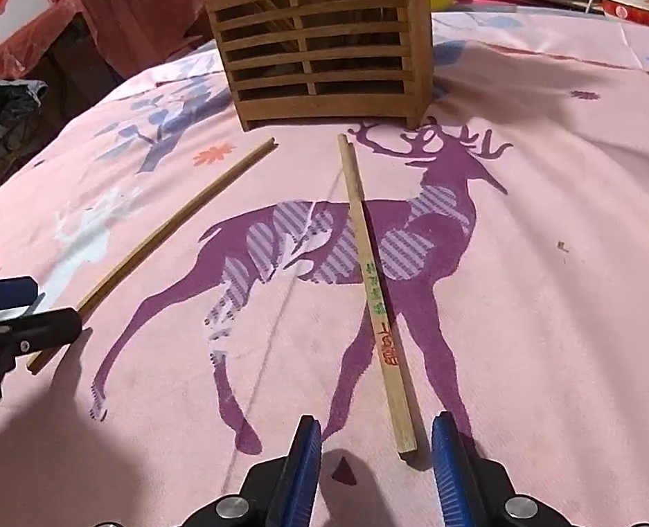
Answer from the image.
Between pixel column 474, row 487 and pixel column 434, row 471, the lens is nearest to pixel column 474, row 487.
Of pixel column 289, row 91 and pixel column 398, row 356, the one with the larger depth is pixel column 289, row 91.
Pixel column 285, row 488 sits 8.0 cm from the camera.
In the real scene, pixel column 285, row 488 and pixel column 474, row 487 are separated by 4.0 cm, point to point.
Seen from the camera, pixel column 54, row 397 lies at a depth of 17.0 cm.
